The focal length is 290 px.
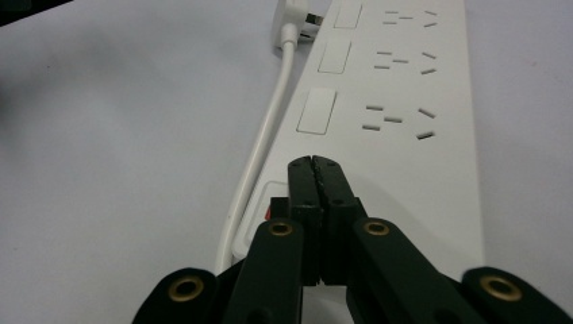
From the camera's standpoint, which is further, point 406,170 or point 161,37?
point 161,37

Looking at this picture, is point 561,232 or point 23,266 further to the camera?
point 23,266

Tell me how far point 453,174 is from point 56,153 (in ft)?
0.729

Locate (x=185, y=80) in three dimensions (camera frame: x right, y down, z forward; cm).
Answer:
(-7.3, -5.9, 21.3)

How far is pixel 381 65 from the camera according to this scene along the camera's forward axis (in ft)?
0.516

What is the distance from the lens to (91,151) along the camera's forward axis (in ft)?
0.593

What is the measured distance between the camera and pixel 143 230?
14.4 cm

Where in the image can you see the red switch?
(268, 215)

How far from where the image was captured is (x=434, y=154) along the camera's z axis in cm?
12.0

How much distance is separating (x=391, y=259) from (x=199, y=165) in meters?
0.127

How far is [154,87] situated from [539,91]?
9.58 inches

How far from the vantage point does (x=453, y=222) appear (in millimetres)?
103

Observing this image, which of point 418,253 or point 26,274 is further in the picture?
point 26,274

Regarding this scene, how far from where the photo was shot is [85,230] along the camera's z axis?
5.81 inches

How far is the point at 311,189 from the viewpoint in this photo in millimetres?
82

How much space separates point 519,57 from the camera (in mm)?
182

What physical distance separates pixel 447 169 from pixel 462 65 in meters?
0.068

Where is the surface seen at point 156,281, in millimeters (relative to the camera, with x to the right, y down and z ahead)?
(-57, 52, 128)
